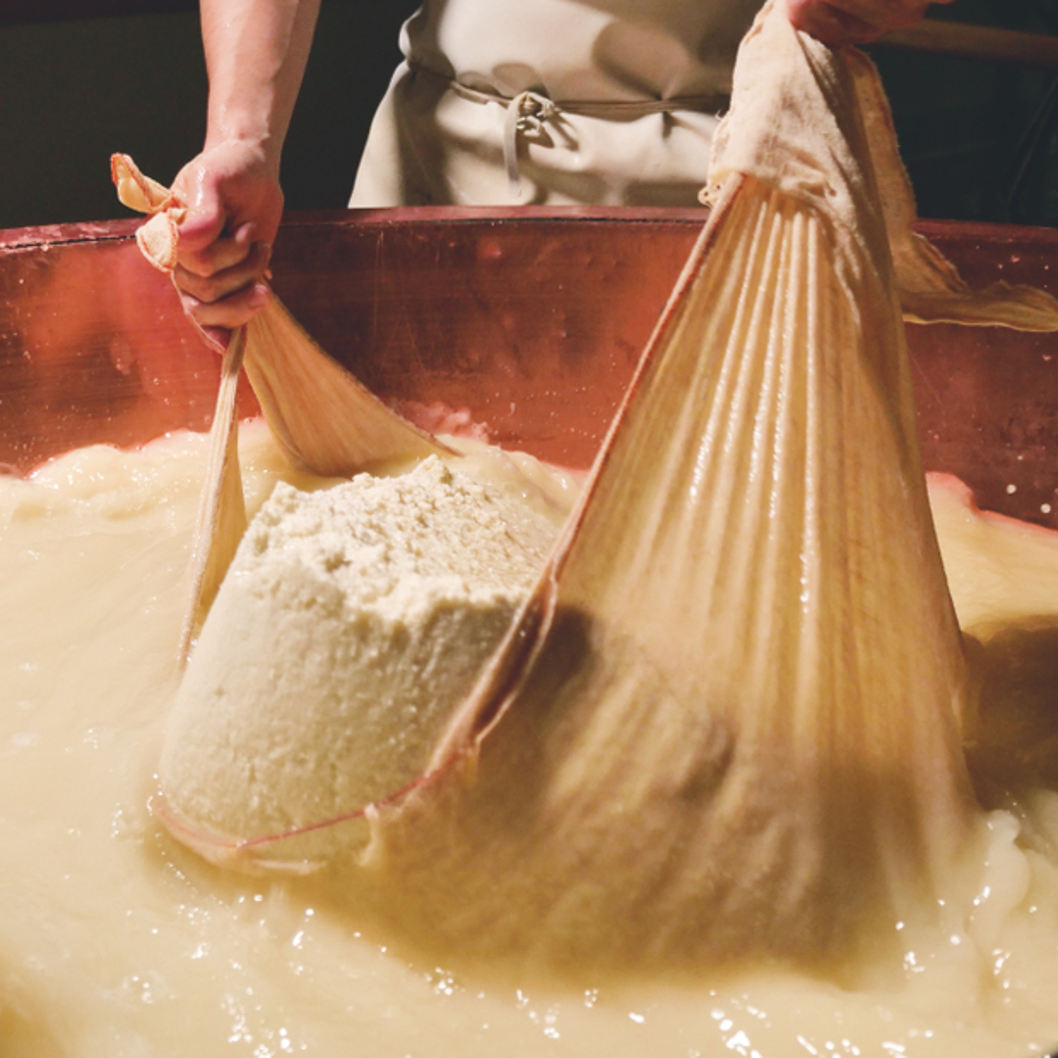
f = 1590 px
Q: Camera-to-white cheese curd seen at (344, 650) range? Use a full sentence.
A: The white cheese curd seen at (344, 650) sits 80.0 cm from the camera.
